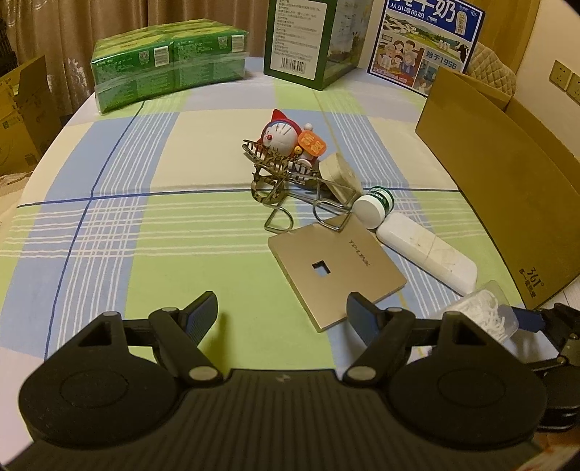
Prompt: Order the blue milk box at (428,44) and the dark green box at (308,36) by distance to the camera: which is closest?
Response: the dark green box

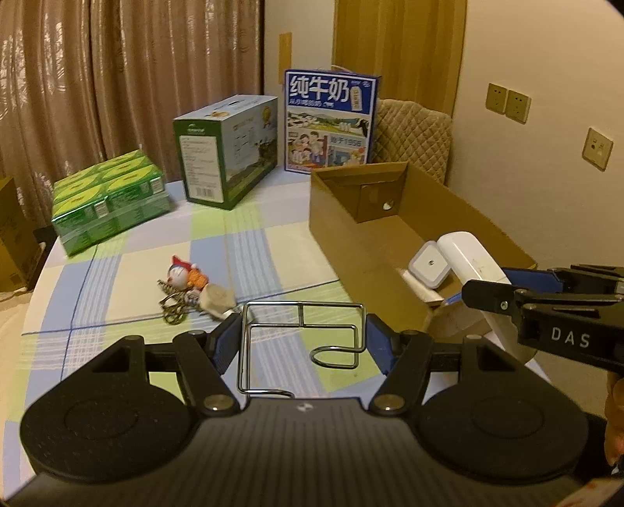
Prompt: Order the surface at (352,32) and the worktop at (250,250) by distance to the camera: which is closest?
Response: the worktop at (250,250)

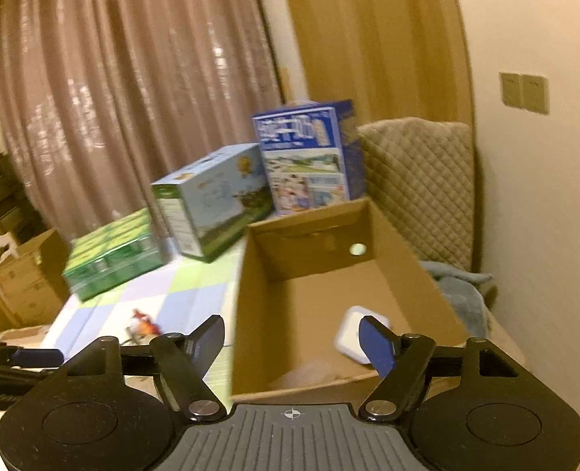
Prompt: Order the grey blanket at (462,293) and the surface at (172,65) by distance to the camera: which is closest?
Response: the grey blanket at (462,293)

